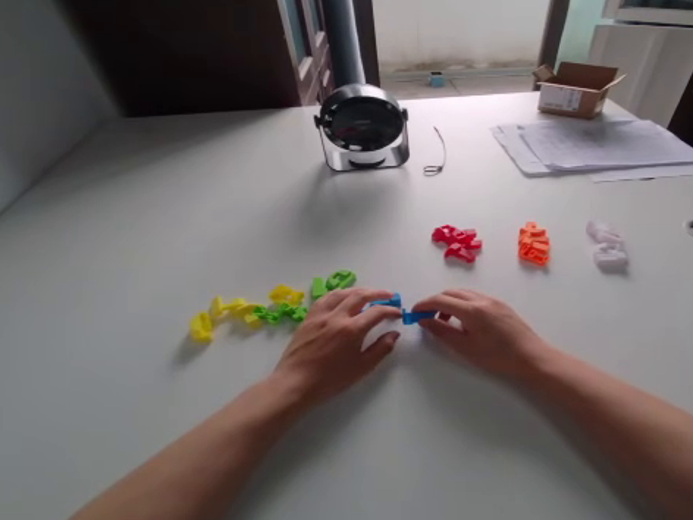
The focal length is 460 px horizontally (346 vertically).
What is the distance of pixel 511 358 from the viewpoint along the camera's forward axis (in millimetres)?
423

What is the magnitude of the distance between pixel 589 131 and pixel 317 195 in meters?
0.57

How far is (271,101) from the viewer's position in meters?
1.08

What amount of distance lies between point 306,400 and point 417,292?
206 mm

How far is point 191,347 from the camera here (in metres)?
0.56

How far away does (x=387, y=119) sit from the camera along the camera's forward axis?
2.340 feet

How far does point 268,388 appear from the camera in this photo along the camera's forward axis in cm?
44.0

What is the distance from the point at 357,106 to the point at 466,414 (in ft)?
1.93

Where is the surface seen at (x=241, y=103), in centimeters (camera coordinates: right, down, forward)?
(-25.3, -50.9, 109.7)

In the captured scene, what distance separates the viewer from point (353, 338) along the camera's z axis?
1.511 feet

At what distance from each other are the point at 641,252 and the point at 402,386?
1.251 ft

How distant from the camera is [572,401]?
385 millimetres

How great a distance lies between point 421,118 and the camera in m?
0.95

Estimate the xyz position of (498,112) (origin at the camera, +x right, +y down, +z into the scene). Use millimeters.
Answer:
(344, -441, 947)

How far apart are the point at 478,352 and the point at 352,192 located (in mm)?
424

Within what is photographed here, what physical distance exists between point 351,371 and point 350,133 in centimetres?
46.7

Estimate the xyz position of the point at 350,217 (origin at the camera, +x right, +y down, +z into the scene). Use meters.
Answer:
(0.009, -0.089, 0.702)

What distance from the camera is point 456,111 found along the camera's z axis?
3.163ft
